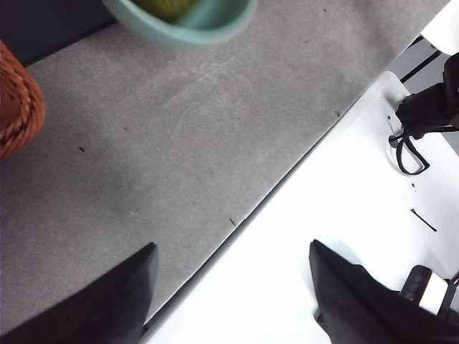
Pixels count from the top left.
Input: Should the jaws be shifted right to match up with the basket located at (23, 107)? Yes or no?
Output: no
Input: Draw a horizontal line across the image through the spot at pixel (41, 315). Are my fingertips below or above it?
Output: In the image, the fingertips are above the spot at pixel (41, 315).
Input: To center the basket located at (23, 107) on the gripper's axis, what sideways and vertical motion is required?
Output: The gripper should go 0.144 metres left and 0.034 metres up.
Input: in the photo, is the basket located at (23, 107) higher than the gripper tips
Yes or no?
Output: Yes.
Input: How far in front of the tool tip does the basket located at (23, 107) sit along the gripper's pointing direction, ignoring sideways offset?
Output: Roughly 0.118 metres ahead of the tips.
